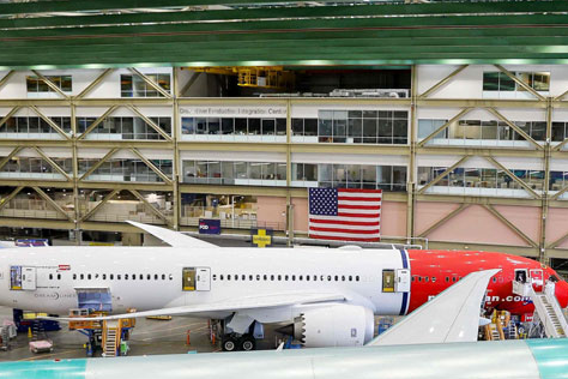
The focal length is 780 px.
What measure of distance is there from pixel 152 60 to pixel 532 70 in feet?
82.9

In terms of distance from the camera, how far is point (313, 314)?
1291 inches

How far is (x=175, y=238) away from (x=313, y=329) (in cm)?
1450

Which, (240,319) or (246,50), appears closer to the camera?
(240,319)

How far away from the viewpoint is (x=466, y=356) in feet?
66.0

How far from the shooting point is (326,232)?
56934 millimetres

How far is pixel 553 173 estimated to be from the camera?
54738mm

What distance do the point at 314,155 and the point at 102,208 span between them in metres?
18.8

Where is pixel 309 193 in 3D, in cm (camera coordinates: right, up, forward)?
(182, -33, 5690)

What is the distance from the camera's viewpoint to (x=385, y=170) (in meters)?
58.1

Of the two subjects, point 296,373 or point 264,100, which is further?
point 264,100

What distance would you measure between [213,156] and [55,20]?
85.1 ft

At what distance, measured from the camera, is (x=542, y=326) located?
3601 cm

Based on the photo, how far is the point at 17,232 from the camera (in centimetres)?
7121

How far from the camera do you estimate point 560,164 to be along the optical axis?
54.5m

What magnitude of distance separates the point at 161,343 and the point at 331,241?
857 inches

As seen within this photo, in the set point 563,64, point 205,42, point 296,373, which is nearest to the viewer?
point 296,373

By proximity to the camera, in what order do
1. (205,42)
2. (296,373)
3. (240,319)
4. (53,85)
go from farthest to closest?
1. (53,85)
2. (205,42)
3. (240,319)
4. (296,373)

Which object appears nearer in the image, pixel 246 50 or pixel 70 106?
pixel 246 50

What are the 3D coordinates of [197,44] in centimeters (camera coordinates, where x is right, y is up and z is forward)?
(-500, 823, 4522)

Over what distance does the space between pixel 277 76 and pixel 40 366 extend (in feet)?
185

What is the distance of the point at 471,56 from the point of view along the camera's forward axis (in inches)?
1934

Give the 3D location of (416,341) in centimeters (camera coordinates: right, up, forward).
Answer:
(434, -500, 2592)
